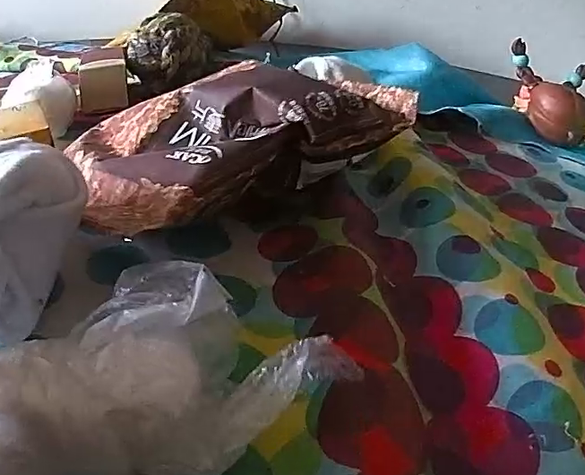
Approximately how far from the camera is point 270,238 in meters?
0.210

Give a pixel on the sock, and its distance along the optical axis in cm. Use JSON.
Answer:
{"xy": [6, 228], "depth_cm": 13.4}

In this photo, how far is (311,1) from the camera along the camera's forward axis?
0.457m

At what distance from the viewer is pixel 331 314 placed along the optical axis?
0.543 feet

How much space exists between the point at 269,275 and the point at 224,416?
76 mm

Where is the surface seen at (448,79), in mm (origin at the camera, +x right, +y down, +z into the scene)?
(99, -103, 335)

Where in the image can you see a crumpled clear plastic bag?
[132,387]

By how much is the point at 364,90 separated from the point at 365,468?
5.44 inches

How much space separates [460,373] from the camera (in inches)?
6.14

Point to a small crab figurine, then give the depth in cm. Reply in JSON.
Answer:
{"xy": [554, 107], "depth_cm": 31.0}

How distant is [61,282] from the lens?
18.4cm

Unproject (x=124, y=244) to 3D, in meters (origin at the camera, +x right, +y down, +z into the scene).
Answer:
(-0.064, 0.001, 0.205)

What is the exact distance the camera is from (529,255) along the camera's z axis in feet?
0.701

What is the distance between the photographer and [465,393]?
0.149m

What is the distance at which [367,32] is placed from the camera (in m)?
0.464

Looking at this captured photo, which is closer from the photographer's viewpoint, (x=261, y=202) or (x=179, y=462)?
(x=179, y=462)

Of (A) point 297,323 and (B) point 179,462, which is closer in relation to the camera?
(B) point 179,462

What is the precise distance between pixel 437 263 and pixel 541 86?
7.83 inches

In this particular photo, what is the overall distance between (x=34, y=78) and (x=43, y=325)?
0.174 meters

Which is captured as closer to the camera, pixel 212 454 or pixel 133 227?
pixel 212 454
